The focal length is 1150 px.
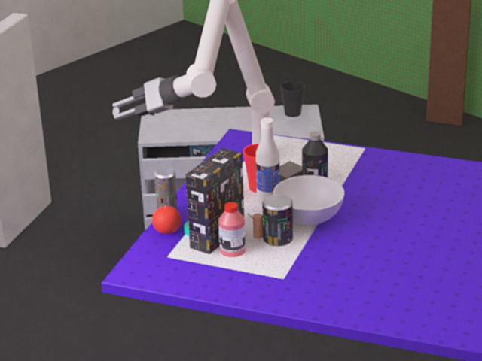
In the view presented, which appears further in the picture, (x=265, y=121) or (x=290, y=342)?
(x=290, y=342)

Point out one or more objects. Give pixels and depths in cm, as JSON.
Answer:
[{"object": "bowl", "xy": [312, 198], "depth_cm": 295.3}]

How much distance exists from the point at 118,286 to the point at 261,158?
511 millimetres

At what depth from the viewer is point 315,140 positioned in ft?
9.751

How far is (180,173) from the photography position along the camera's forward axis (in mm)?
4113

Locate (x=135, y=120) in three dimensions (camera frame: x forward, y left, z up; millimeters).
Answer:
(5464, 503, 285)

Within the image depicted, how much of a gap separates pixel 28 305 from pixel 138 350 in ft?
1.656

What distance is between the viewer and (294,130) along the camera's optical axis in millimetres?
4225

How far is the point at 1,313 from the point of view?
410.0 cm

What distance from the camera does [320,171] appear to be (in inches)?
117.97

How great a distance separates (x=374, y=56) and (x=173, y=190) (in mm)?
3030

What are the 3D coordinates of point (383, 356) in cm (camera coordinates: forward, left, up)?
(381.5, -47.4, -58.6)

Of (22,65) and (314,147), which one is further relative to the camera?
(22,65)

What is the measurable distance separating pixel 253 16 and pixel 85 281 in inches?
95.01

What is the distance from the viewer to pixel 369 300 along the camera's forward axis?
258.0cm

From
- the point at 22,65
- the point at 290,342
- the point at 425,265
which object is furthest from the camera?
the point at 22,65

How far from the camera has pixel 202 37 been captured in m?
2.887

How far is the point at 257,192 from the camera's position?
297.1 cm
